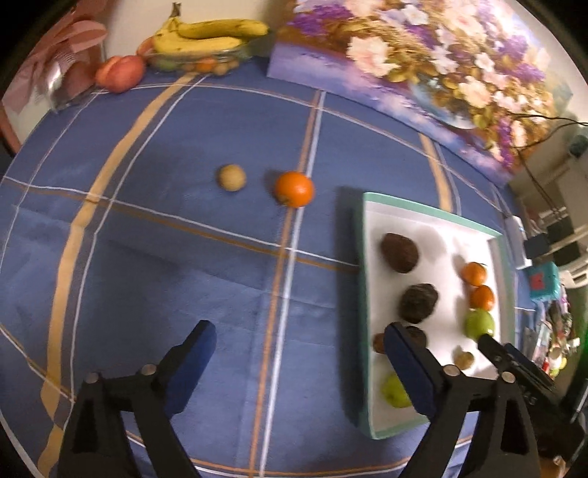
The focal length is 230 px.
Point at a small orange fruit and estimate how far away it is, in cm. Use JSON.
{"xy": [294, 189], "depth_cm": 19.2}
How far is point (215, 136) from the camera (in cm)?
22.2
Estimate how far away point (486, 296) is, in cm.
21.1
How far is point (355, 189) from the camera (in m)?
0.24
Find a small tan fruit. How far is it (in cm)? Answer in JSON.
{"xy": [231, 176], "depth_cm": 19.2}
